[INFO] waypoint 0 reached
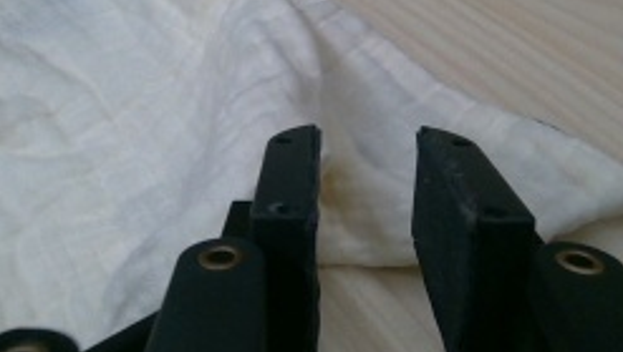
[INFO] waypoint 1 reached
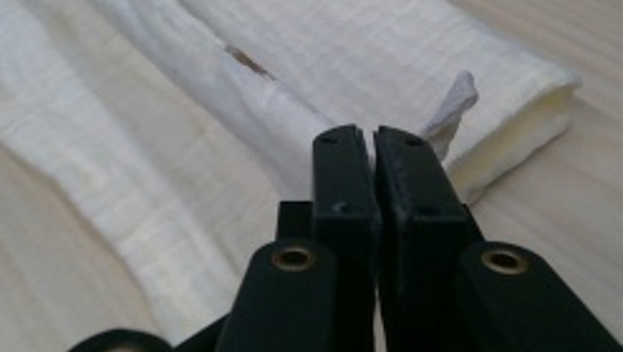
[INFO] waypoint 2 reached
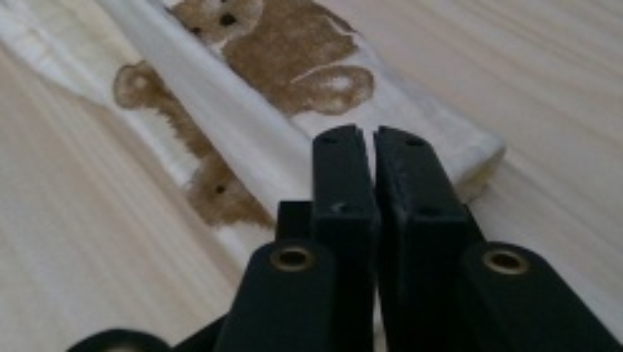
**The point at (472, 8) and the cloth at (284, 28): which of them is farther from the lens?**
The point at (472, 8)

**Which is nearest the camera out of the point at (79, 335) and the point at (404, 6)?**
The point at (79, 335)

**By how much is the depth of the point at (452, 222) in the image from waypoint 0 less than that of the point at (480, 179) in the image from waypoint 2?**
0.059 metres

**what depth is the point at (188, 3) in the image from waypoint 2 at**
Around 0.171 metres

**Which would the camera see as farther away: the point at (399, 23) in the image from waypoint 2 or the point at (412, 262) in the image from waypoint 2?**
The point at (399, 23) in the image from waypoint 2

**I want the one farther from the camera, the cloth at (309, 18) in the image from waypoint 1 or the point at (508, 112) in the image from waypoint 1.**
The cloth at (309, 18) in the image from waypoint 1

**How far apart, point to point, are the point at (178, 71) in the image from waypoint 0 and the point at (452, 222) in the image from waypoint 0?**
Around 0.140 metres

